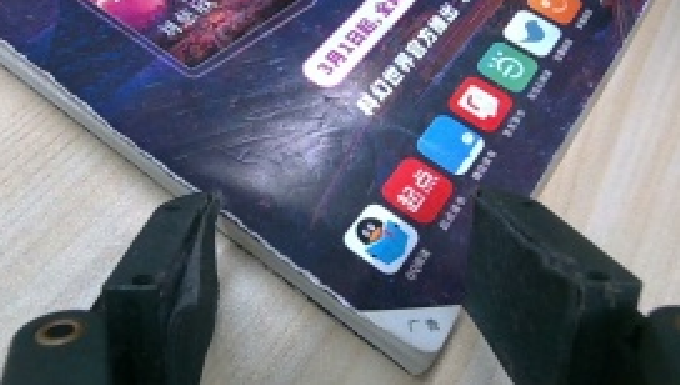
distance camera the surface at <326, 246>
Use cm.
It's roughly 10.8 cm from the lens.
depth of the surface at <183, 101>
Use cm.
Roughly 12.1 cm from the viewpoint.
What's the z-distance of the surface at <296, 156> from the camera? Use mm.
Approximately 119 mm.
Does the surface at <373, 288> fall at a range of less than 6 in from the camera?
Yes.
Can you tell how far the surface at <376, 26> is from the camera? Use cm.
Approximately 14.0 cm.
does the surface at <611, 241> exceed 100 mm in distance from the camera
Yes.
